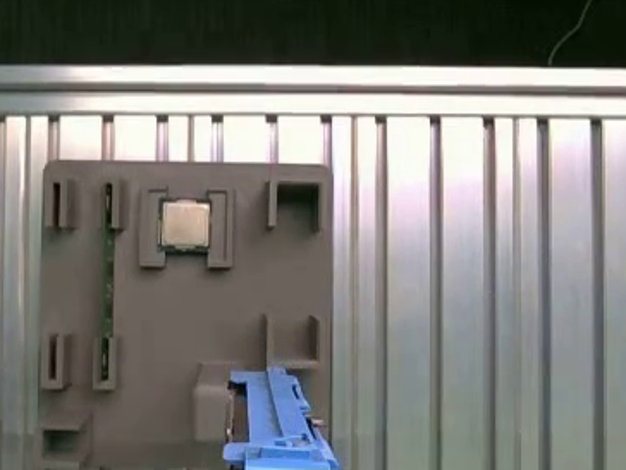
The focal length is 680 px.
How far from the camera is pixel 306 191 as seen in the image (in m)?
0.48

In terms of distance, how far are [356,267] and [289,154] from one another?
3.75 inches

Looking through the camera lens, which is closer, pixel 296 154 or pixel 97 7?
pixel 296 154

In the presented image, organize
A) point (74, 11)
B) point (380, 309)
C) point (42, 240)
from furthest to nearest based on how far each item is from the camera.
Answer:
point (74, 11), point (380, 309), point (42, 240)

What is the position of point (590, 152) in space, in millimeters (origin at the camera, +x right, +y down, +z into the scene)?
(202, -60, 522)

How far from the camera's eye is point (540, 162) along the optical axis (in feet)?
1.70

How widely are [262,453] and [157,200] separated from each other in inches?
13.78

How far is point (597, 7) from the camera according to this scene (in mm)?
1396

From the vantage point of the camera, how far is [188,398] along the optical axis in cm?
47.3

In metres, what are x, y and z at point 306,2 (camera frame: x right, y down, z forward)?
(-0.014, -0.449, 1.328)

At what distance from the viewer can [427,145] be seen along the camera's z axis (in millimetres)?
507

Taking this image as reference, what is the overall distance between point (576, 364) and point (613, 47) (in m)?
1.07

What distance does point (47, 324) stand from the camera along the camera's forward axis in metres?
0.46

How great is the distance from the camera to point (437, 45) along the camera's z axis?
4.440 ft

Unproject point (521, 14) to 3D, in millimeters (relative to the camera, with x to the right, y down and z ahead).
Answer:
(403, -428, 1376)

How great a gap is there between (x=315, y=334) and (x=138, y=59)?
3.226ft

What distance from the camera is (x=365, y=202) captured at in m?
0.50

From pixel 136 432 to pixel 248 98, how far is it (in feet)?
0.82

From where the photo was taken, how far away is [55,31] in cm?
127.3

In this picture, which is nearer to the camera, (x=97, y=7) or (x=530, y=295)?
(x=530, y=295)

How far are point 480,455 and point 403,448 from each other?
57 millimetres

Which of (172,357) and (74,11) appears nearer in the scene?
(172,357)

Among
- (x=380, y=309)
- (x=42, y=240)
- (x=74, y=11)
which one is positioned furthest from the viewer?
(x=74, y=11)
